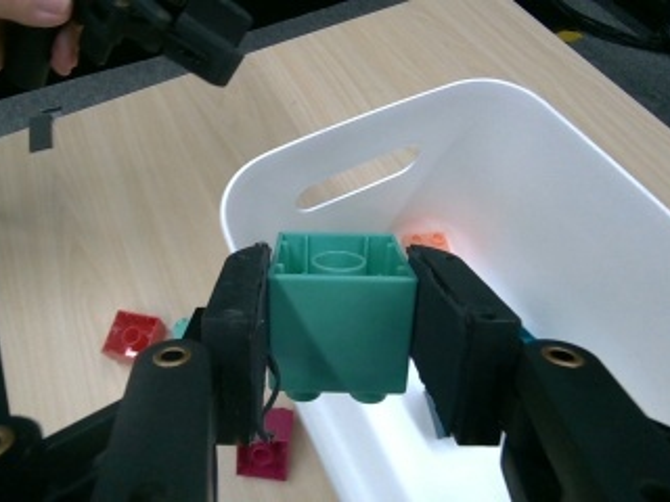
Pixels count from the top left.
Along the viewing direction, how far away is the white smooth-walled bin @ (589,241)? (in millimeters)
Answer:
255 millimeters, roughly.
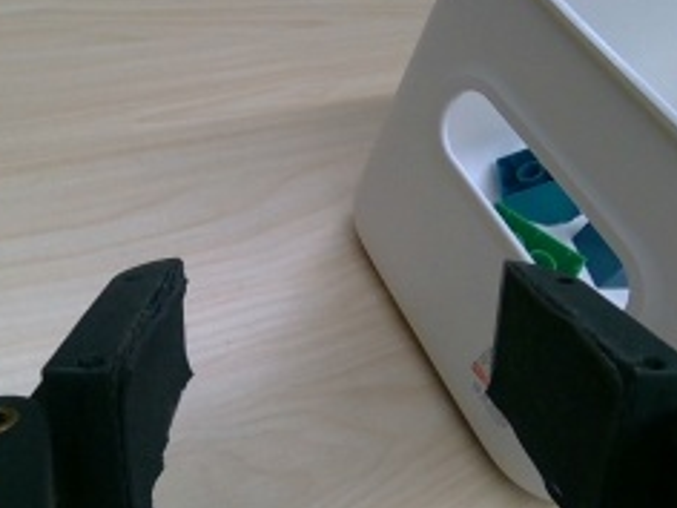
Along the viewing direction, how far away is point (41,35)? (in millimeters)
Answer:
318 millimeters, roughly.
